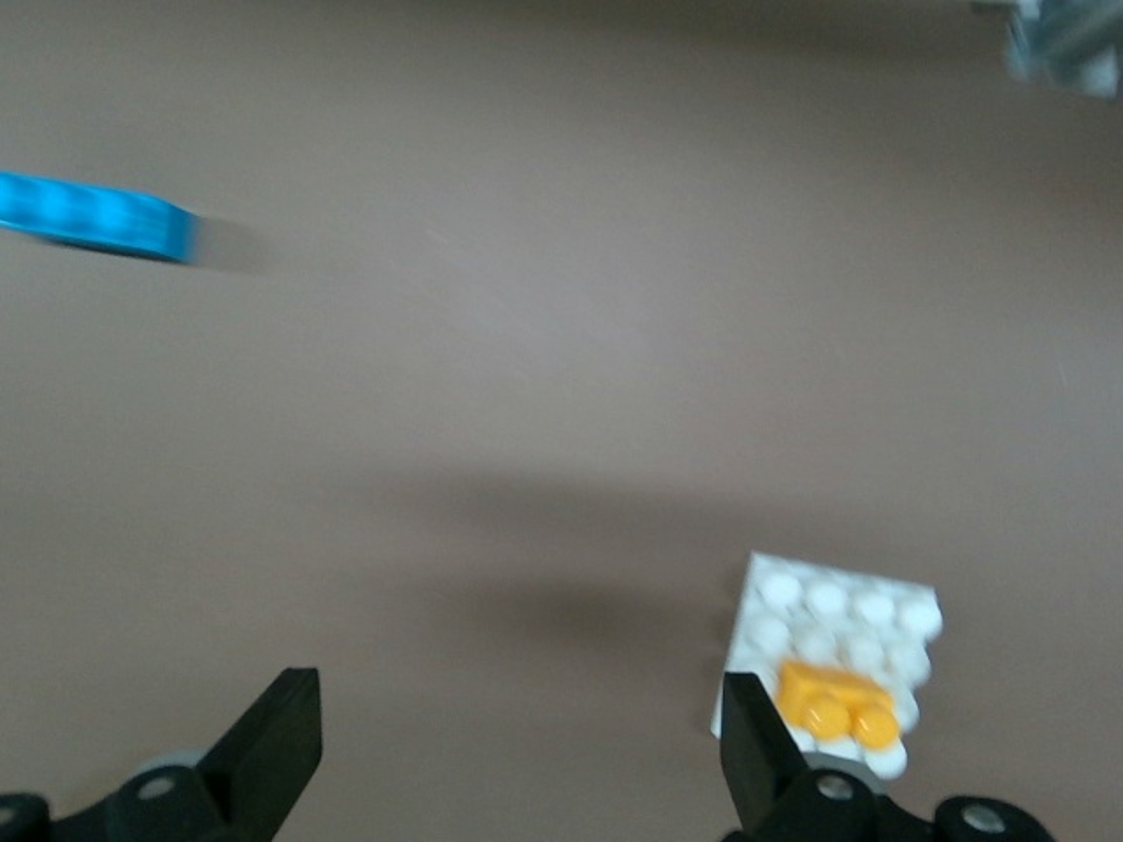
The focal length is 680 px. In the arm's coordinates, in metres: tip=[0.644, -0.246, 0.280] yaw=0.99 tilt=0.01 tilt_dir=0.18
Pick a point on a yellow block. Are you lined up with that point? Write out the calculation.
Yellow block: at (832, 702)
Spot straight below the gripper: (548, 481)
Error right in the image ≈ 0.172 m
Error up in the image ≈ -0.133 m
Image right, in the arm's axes = (cos(yaw), sin(yaw)) = (cos(0.99), sin(0.99)) = (0.549, 0.836)
Image up, in the arm's axes = (-sin(yaw), cos(yaw)) = (-0.836, 0.549)
Move = error right · image right + error up · image up = 0.172 · (0.549, 0.836) + (-0.133) · (-0.836, 0.549) = (0.206, 0.071) m
New position = tip + move = (0.644, -0.246) + (0.206, 0.071) = (0.850, -0.175) m
Distance to move = √(0.206² + 0.071²) = 0.218 m
Lined up (within 0.02 m)? 0.218 ≥ 0.02, so no
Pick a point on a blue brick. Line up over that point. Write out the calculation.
Blue brick: at (130, 223)
Spot straight below the gripper: (548, 481)
Error right in the image ≈ -0.235 m
Error up in the image ≈ 0.161 m
Image right, in the arm's axes = (cos(yaw), sin(yaw)) = (cos(0.99), sin(0.99)) = (0.549, 0.836)
Image up, in the arm's axes = (-sin(yaw), cos(yaw)) = (-0.836, 0.549)
Move = error right · image right + error up · image up = -0.235 · (0.549, 0.836) + 0.161 · (-0.836, 0.549) = (-0.264, -0.108) m
New position = tip + move = (0.644, -0.246) + (-0.264, -0.108) = (0.380, -0.354) m
Distance to move = √((-0.264)² + (-0.108)²) = 0.285 m
Lined up before the move (within 0.02 m)? 0.285 ≥ 0.02, so no
